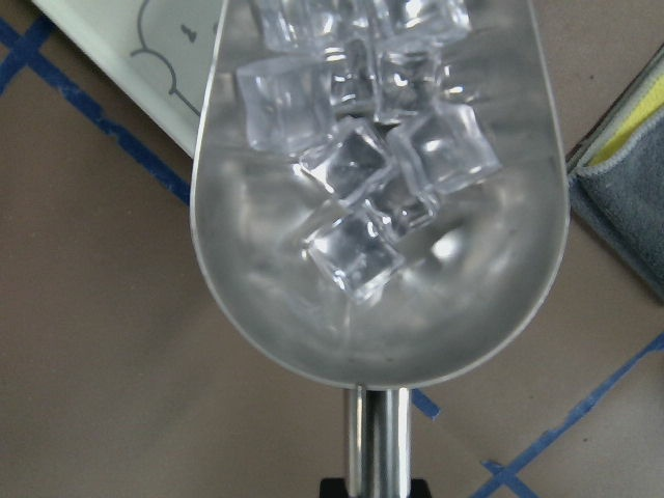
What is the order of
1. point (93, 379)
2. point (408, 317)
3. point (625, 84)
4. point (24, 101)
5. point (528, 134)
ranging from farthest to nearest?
point (93, 379)
point (625, 84)
point (24, 101)
point (528, 134)
point (408, 317)

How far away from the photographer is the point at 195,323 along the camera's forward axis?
0.959 ft

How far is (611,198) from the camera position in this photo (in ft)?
0.90

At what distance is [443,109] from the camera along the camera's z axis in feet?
0.51

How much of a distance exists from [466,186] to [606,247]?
0.20m

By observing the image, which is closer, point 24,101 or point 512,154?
point 512,154

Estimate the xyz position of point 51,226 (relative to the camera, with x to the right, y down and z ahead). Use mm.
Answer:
(-160, -12, 272)

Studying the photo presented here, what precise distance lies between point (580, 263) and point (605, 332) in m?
0.05

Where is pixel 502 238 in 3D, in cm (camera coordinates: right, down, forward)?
(5.0, -0.3, 14.2)

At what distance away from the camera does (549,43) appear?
10.49 inches

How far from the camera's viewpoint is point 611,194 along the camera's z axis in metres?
0.27

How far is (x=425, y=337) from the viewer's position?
13.4 centimetres

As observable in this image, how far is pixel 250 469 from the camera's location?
32.0cm

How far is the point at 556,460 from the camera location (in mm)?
335

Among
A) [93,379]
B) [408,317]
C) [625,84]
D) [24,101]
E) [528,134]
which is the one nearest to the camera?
[408,317]

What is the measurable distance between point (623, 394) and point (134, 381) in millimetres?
323

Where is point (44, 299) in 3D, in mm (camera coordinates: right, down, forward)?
(-170, 31, 282)

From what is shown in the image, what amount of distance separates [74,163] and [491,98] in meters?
0.22

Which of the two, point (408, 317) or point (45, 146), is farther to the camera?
point (45, 146)

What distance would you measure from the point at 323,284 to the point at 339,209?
0.03m

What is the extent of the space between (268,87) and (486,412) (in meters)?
0.26

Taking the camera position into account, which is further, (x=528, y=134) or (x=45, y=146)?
(x=45, y=146)

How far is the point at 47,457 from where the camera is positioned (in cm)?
30.8
